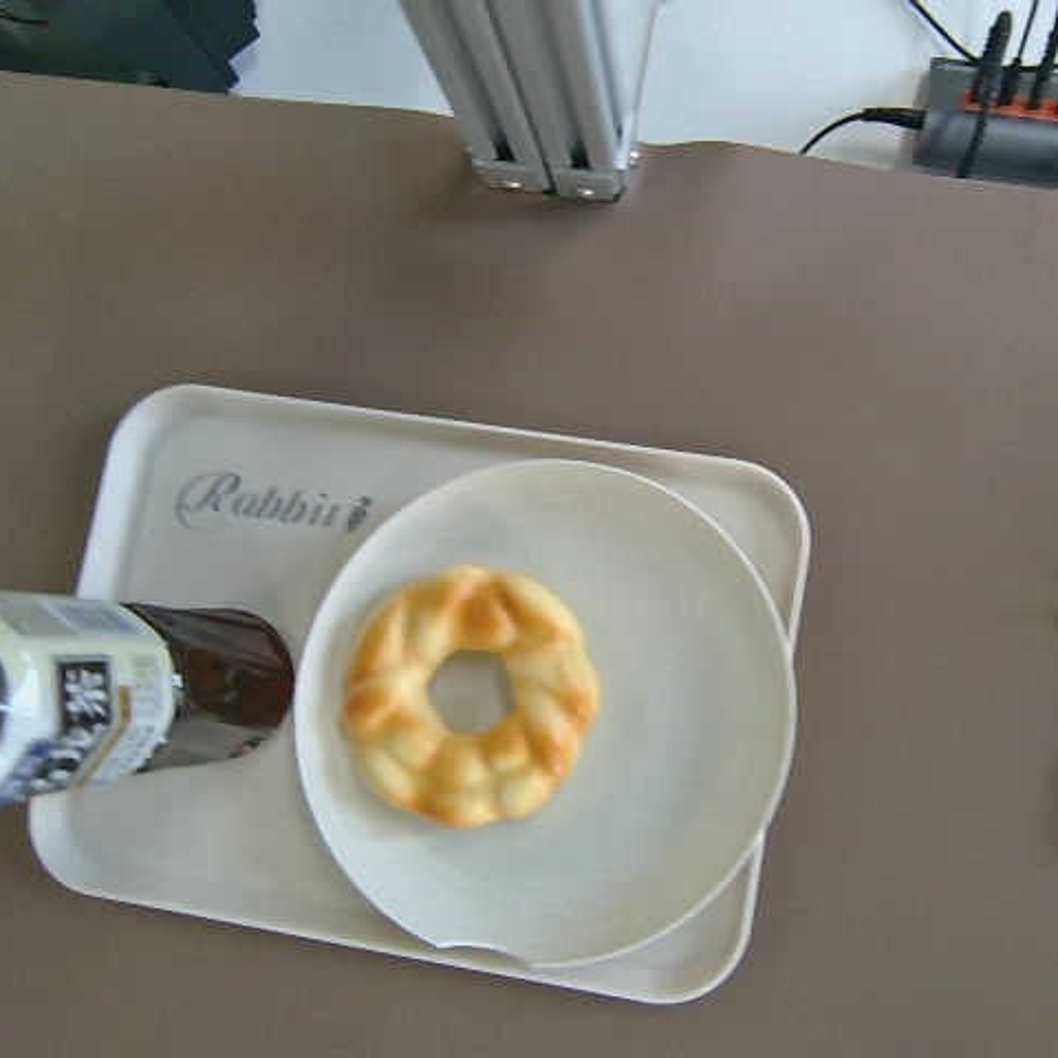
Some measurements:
Q: Can the hand, opened 9 cm, get around the plate? True or false?
A: false
Q: Give me the depth of the tray.
A: Relative to the camera, the tray sits at a depth of 45.2 cm.
Q: Please tell me the depth of the plate as seen from the camera.
A: The depth at the plate is 41.6 cm.
